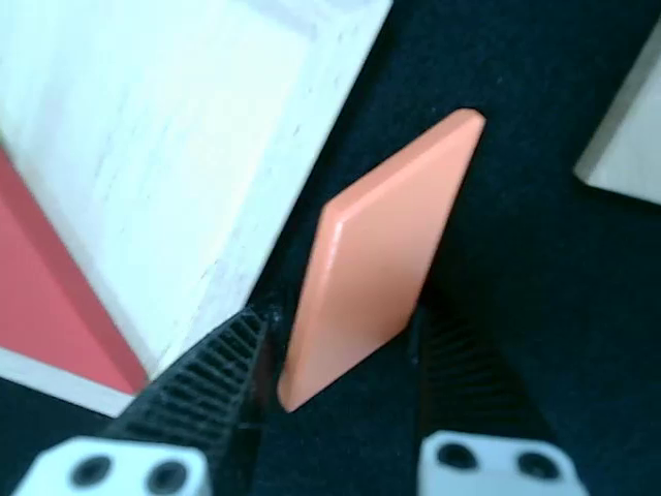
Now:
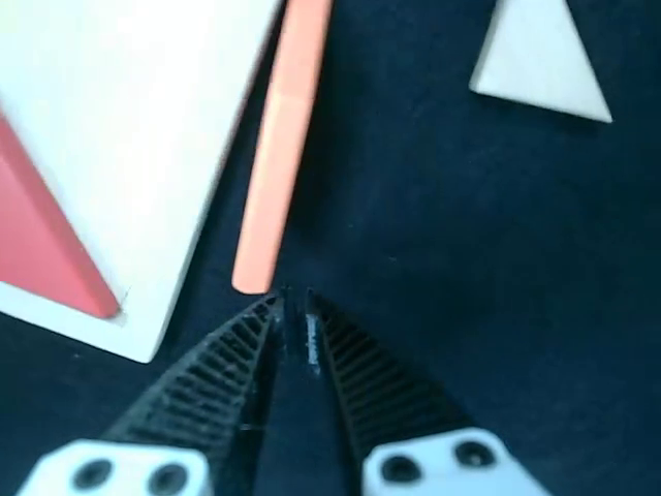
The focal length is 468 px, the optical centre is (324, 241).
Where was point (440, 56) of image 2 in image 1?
[544, 138]
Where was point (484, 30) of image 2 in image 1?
[602, 111]
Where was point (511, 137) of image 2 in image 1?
[614, 229]
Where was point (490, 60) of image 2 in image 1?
[609, 154]
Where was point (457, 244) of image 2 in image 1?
[533, 335]
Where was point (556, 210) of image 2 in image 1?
[650, 305]
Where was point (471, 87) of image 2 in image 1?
[578, 177]
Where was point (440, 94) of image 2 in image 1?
[537, 179]
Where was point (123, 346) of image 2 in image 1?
hidden
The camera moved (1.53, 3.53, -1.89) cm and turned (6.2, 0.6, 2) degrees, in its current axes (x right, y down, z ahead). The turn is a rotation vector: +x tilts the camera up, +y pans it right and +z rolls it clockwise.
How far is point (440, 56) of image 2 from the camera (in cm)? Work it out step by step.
In image 1: (544, 138)
Lens distortion: small
With the camera's turn undone = (544, 138) rotated by (-6.2, -0.6, -2) degrees = (531, 183)
Disparity in y = 183 - 56 = 127 px
Pixels from centre = 183 - 241 = -58 px
Depth = (focal length * move down - pixels from centre * move ahead) / disparity = (468 * 3.53 - (-58) * (-1.89)) / 127 = (1652.04 - 109.62) / 127 = 1542.42 / 127 = 12.1 cm
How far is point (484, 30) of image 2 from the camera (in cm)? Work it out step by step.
In image 1: (602, 111)
Lens distortion: small
With the camera's turn undone = (602, 111) rotated by (-6.2, -0.6, -2) degrees = (585, 156)
Disparity in y = 156 - 30 = 126 px
Pixels from centre = 156 - 241 = -85 px
Depth = (focal length * move down - pixels from centre * move ahead) / disparity = (468 * 3.53 - (-85) * (-1.89)) / 126 = (1652.04 - 160.65) / 126 = 1491.39 / 126 = 11.8 cm
